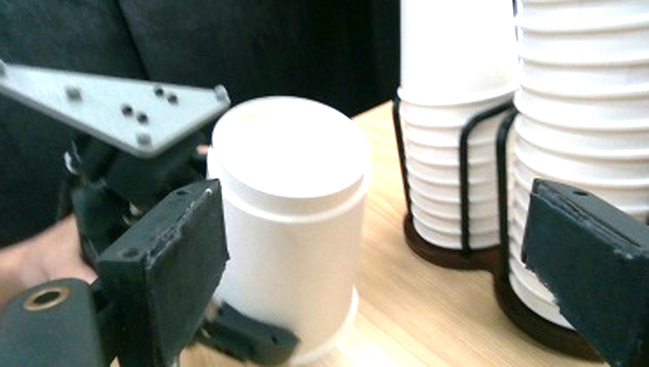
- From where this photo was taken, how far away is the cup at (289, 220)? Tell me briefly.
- Roughly 0.136m from the viewpoint.
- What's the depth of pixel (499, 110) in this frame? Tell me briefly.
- Looks like 0.234m.
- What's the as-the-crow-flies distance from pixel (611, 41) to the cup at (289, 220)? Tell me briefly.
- Roughly 0.145m in a straight line.
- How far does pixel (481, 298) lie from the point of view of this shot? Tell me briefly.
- That's 0.269m.
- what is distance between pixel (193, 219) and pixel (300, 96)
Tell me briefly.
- My estimate is 1.322m.
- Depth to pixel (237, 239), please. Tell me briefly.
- About 0.147m from the camera.
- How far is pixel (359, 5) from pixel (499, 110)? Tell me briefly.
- About 1.279m.
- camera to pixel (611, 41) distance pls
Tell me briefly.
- Roughly 0.144m from the viewpoint.
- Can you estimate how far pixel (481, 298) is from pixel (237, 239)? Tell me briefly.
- Roughly 0.200m in a straight line.
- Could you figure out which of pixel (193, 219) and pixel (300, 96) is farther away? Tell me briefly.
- Pixel (300, 96) sits farther back.
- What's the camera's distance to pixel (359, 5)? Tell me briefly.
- Somewhere near 1.363m.
